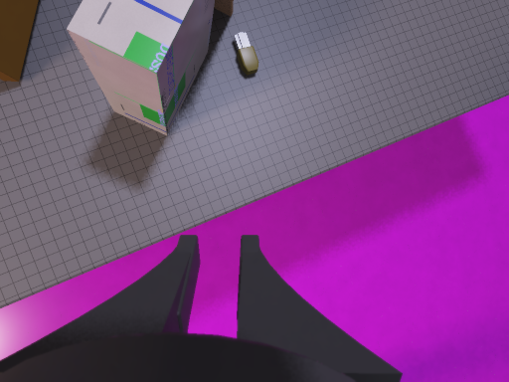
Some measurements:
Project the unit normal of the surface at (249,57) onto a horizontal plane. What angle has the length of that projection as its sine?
0°

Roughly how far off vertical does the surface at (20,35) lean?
21°

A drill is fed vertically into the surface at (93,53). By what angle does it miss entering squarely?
90°

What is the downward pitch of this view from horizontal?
77°

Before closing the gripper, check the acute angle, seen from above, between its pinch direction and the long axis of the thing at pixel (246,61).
70°

